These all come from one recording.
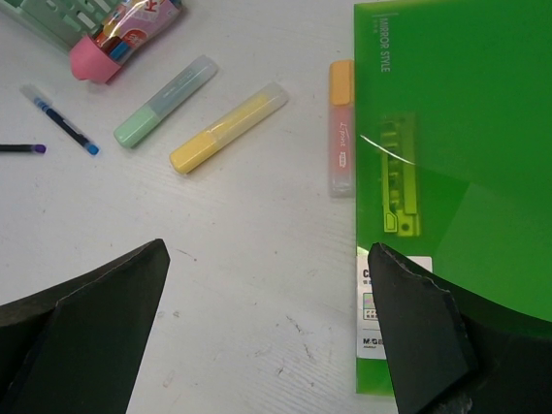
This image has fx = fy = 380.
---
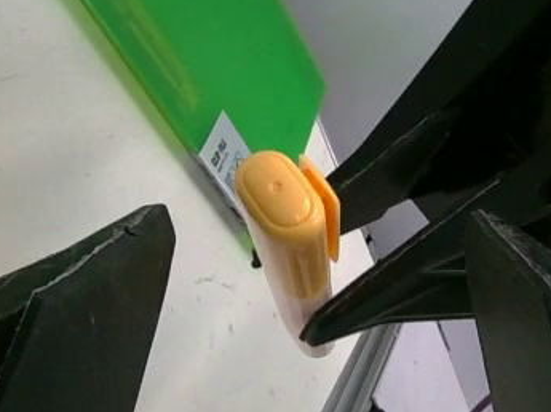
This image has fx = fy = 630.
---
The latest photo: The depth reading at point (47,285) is 101 millimetres.
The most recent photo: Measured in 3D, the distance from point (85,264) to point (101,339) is 16 millimetres.
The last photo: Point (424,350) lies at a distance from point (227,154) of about 360 millimetres.
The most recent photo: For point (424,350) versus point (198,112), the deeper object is point (424,350).
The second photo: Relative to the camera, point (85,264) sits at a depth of 110 millimetres.
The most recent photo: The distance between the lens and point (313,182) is 144 millimetres.
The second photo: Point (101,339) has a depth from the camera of 118 millimetres.
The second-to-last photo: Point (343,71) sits 314 millimetres from the camera.
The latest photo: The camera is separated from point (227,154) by 421 millimetres.
